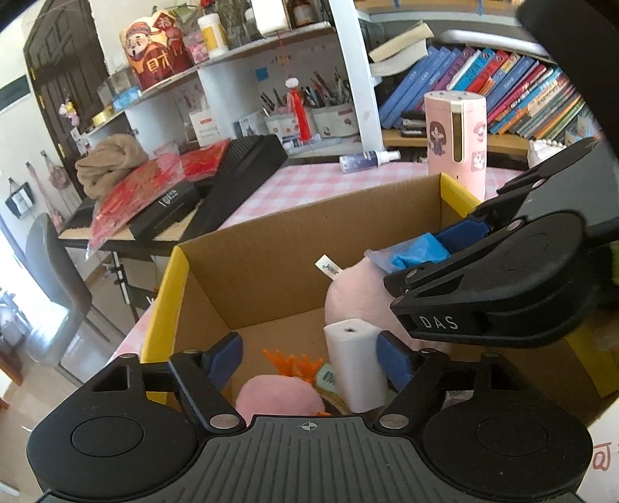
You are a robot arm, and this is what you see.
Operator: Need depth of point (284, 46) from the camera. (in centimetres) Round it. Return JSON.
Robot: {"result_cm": 66}
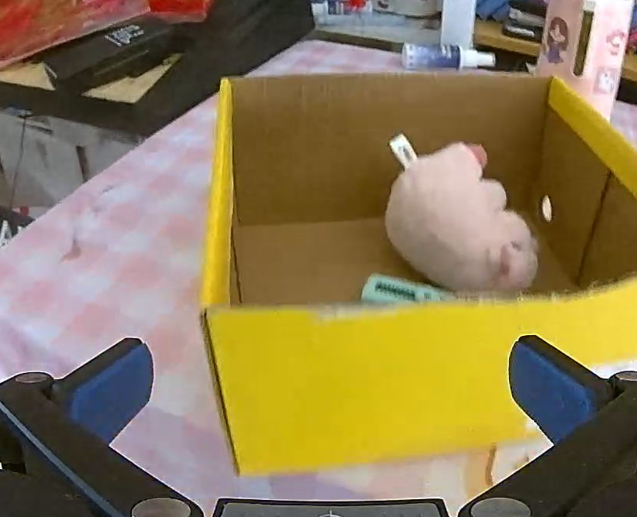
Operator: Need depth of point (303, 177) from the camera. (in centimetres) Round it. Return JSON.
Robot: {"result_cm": 40}
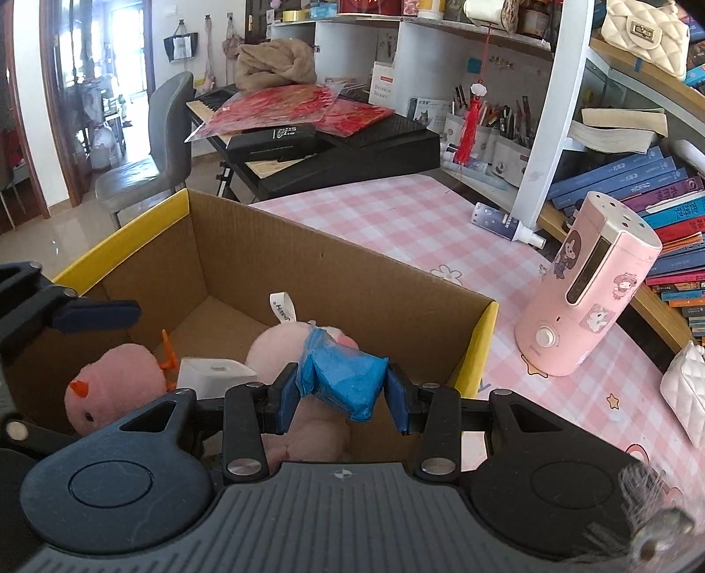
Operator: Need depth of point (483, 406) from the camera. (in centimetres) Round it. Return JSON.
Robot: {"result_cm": 9}
